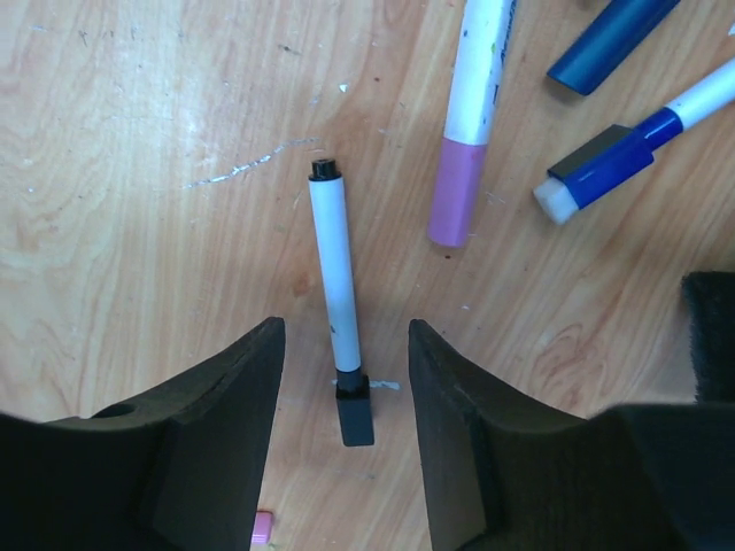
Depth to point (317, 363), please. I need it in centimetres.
16.5 centimetres
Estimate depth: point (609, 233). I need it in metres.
0.143 metres
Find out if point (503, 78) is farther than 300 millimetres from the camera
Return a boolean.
false
